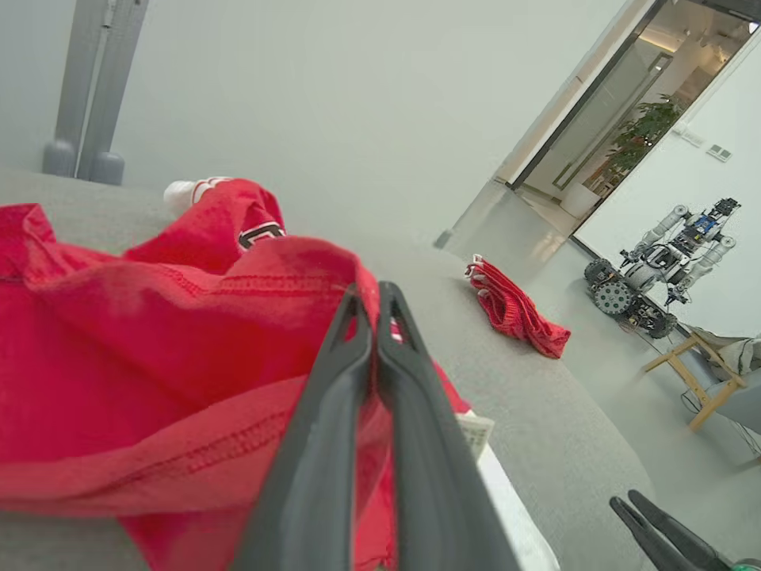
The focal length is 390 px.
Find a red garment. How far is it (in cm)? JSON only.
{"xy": [517, 319], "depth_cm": 52.4}
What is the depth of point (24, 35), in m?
0.469
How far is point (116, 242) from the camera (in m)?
0.295
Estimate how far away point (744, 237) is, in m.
2.807
